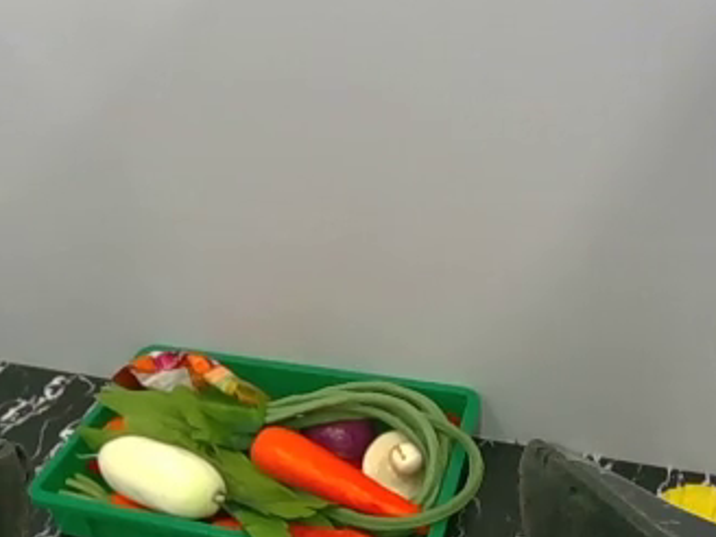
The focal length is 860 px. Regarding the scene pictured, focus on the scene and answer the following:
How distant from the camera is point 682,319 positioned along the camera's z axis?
74.8cm

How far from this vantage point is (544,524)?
135 mm

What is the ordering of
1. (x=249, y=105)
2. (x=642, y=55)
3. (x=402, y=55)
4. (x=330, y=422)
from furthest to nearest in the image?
1. (x=330, y=422)
2. (x=249, y=105)
3. (x=402, y=55)
4. (x=642, y=55)

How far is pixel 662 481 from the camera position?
812mm

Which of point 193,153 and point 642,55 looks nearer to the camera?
point 642,55

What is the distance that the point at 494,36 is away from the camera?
2.209 feet

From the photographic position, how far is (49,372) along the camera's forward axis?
1.00 metres

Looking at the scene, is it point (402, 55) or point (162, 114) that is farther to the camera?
point (162, 114)

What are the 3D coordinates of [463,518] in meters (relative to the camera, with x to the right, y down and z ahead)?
(0.097, 0.229, 0.775)

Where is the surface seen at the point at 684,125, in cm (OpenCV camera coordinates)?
(24.0, -10.4, 66.8)

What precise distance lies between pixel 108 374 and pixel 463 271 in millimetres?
454

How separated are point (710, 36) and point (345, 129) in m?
0.28

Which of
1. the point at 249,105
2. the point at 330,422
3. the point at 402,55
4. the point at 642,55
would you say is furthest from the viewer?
the point at 330,422

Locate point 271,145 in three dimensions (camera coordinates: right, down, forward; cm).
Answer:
(-7.8, -10.8, 77.2)

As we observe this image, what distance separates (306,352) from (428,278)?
0.540 ft

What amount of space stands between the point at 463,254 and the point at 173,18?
1.056ft

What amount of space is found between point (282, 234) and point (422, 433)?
0.747ft

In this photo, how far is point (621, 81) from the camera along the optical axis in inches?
26.17

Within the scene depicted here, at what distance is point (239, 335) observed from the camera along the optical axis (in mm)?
897

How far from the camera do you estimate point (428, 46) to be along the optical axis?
69.1 cm

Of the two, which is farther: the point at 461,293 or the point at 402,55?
the point at 461,293

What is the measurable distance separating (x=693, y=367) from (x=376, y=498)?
302 millimetres

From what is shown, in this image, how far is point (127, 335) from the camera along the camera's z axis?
94.2cm
